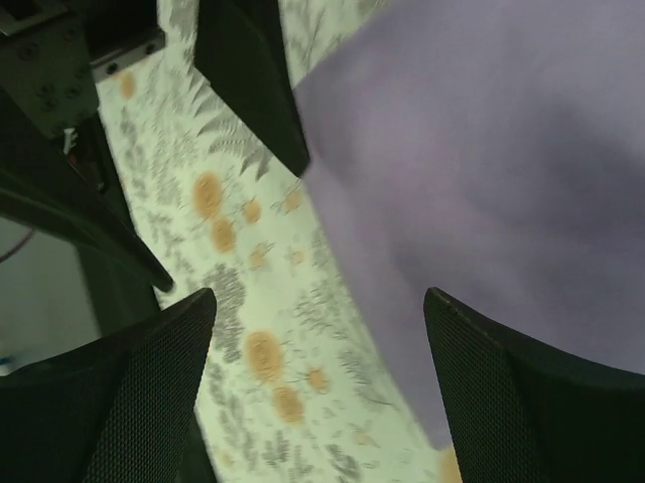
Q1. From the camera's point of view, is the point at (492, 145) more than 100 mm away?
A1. Yes

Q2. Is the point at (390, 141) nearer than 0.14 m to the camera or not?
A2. No

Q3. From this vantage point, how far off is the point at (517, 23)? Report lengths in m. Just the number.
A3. 0.203

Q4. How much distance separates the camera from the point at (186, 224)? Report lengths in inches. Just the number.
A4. 14.3

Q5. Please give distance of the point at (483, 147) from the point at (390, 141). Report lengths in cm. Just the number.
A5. 5.6

